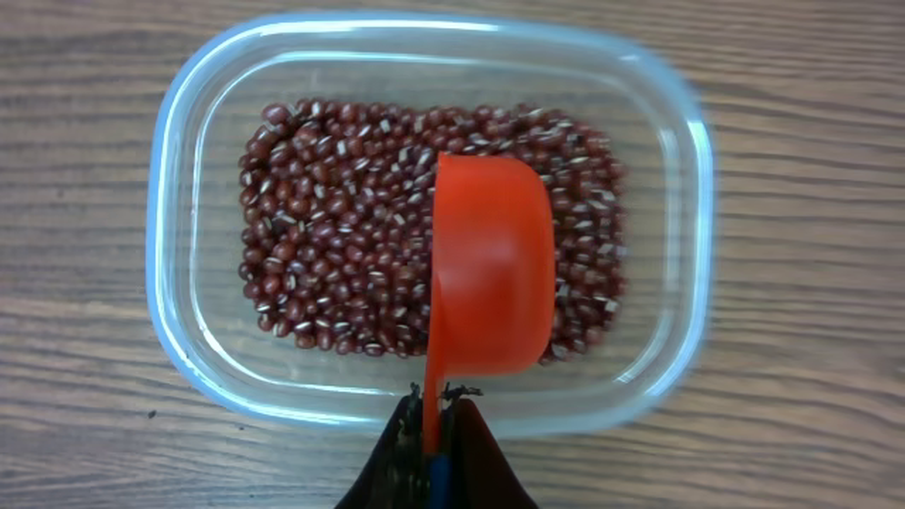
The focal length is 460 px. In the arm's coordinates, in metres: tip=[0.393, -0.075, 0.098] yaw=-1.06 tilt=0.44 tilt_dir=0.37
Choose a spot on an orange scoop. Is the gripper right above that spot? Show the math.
Orange scoop: at (495, 276)
Spot straight below the gripper: (433, 333)
Gap right in the image ≈ 0.010 m
Gap up in the image ≈ 0.030 m
Image right, in the arm's axes = (cos(yaw), sin(yaw)) = (cos(-1.06), sin(-1.06)) = (0.489, -0.872)
Image up, in the arm's axes = (-sin(yaw), cos(yaw)) = (0.872, 0.489)
Move = gap right × image right + gap up × image up = 0.010 × (0.489, -0.872) + 0.030 × (0.872, 0.489) = (0.031, 0.006) m
Goal = tip + move = (0.393, -0.075) + (0.031, 0.006) = (0.424, -0.069) m
Length of the move = √(0.031² + 0.006²) = 0.032 m
Lined up (within 0.02 m)? 0.032 ≥ 0.02, so no
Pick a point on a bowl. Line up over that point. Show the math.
Bowl: at (419, 61)
Spot straight below the gripper: (433, 333)
Gap right in the image ≈ -0.007 m
Gap up in the image ≈ 0.117 m
Image right, in the arm's axes = (cos(yaw), sin(yaw)) = (cos(-1.06), sin(-1.06)) = (0.489, -0.872)
Image up, in the arm's axes = (-sin(yaw), cos(yaw)) = (0.872, 0.489)
Move = gap right × image right + gap up × image up = -0.007 × (0.489, -0.872) + 0.117 × (0.872, 0.489) = (0.099, 0.063) m
Goal = tip + move = (0.393, -0.075) + (0.099, 0.063) = (0.492, -0.012) m
Length of the move = √(0.099² + 0.063²) = 0.117 m
Lined up before the move (within 0.02 m)? 0.117 ≥ 0.02, so no
